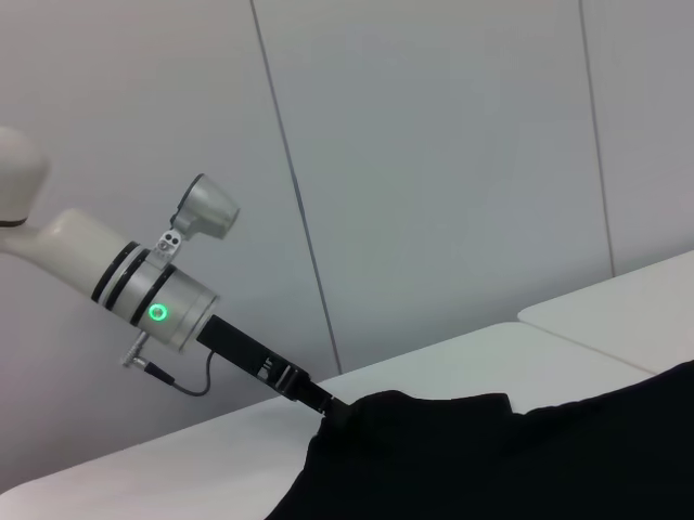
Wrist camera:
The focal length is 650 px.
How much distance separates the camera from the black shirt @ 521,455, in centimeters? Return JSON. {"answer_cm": 48.8}
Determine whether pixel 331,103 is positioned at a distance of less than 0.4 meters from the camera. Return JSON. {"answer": false}
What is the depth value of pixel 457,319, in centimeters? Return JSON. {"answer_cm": 86.6}
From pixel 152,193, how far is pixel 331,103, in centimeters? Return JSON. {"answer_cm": 22.8}
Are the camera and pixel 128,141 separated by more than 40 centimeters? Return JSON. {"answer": true}
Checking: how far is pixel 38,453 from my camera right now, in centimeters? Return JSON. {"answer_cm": 75.1}
